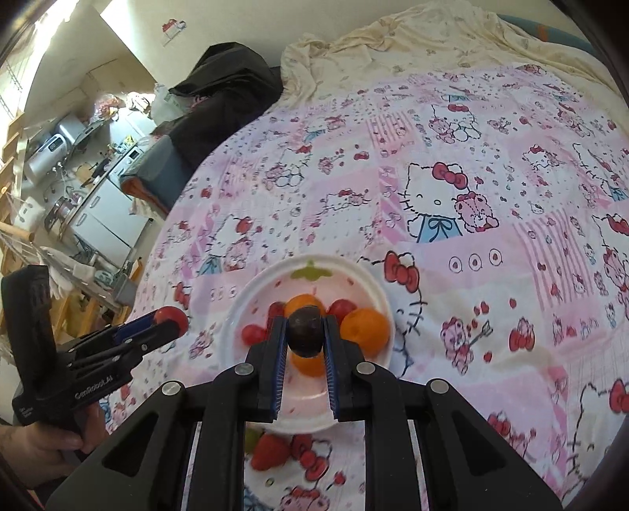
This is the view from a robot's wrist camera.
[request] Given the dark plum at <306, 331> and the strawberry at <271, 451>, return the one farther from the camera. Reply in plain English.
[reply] Farther: the strawberry
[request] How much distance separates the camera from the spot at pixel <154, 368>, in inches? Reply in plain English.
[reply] Its depth is about 11.4 inches.
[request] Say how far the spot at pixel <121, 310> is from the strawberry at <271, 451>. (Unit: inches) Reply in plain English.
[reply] They're about 62.1 inches apart.
